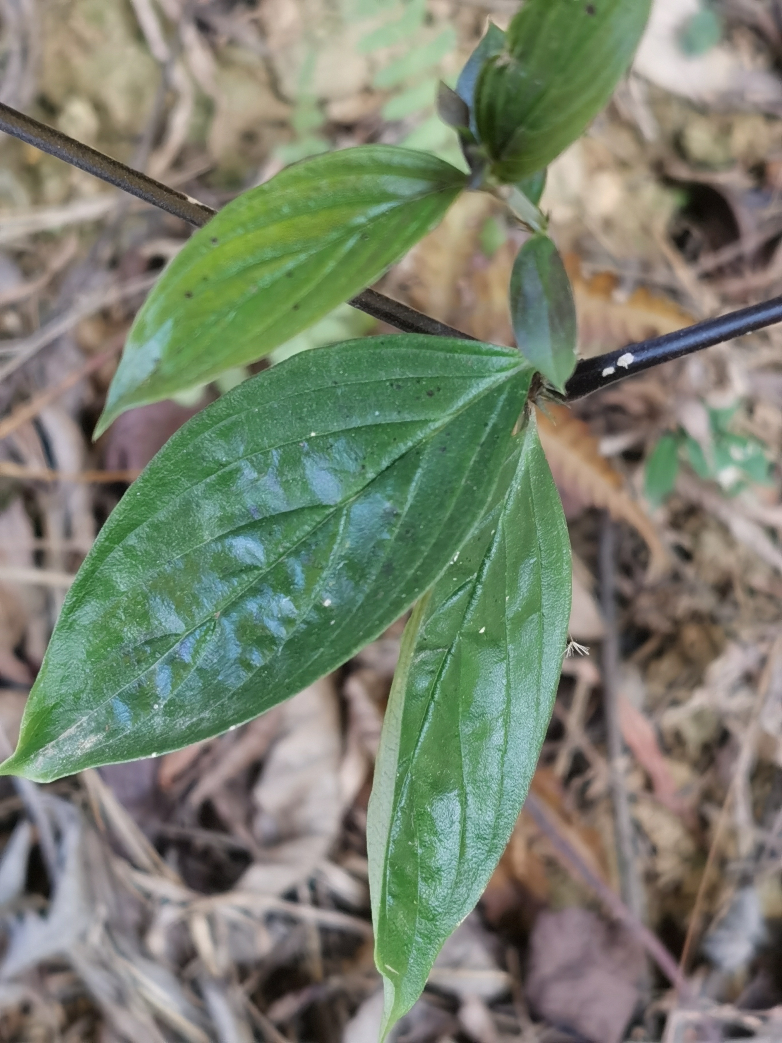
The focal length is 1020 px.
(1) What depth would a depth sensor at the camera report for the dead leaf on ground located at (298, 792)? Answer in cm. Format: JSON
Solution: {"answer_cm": 22.7}
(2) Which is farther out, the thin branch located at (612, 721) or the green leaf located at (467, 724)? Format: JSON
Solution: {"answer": "thin branch"}
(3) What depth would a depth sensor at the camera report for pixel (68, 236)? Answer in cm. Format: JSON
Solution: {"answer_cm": 24.7}
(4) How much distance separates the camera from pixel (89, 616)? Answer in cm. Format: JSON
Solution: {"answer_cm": 11.6}
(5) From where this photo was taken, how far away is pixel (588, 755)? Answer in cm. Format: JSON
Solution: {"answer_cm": 24.0}
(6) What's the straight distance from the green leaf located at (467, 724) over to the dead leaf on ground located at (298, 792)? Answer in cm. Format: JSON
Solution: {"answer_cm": 10.8}
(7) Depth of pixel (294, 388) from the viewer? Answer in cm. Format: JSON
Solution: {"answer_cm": 11.9}
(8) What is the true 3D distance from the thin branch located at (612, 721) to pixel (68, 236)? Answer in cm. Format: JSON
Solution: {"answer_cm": 17.4}
